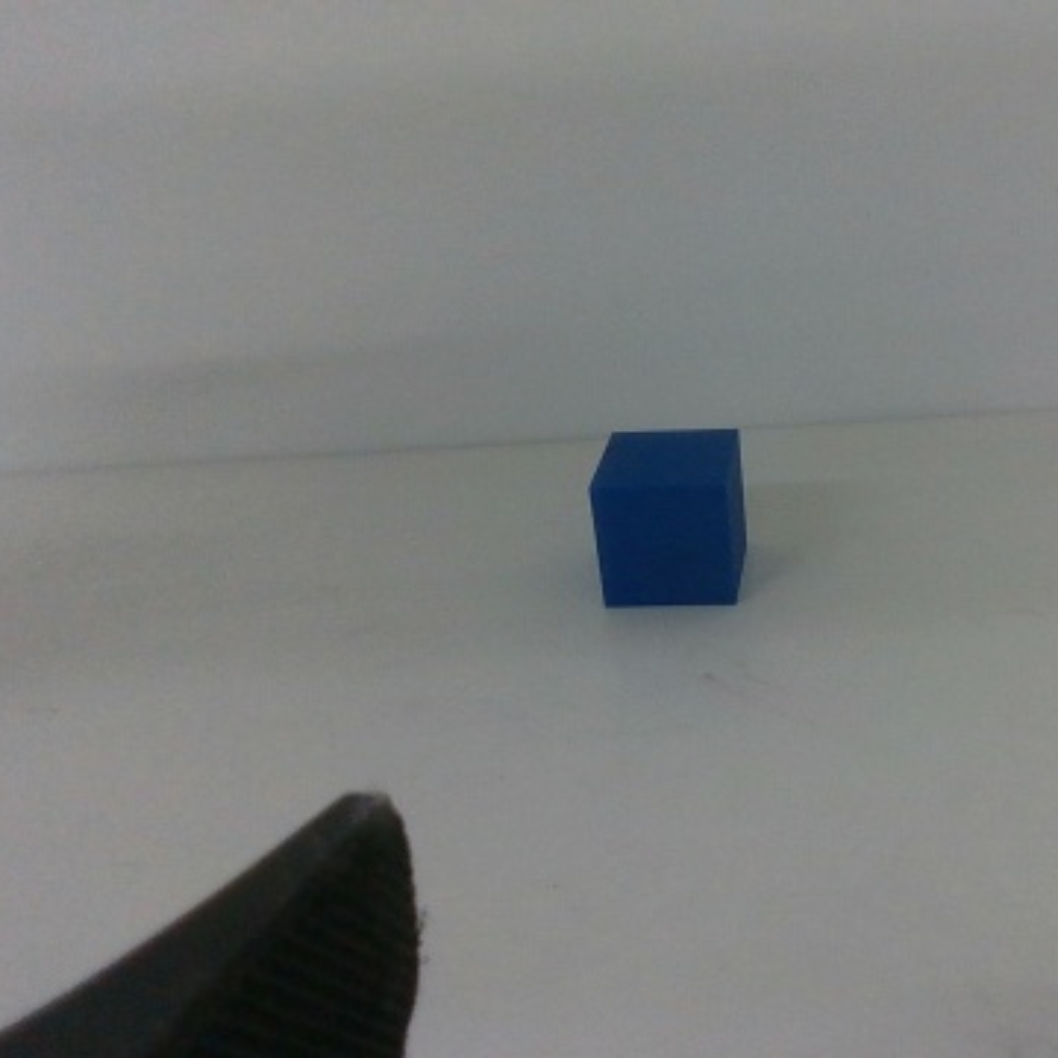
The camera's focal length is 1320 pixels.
[request] How far away from the viewer does the blue cube sit?
[reply] 46.6 centimetres
[request] How much jaw opening does the blue cube require?
[reply] 5.3 centimetres
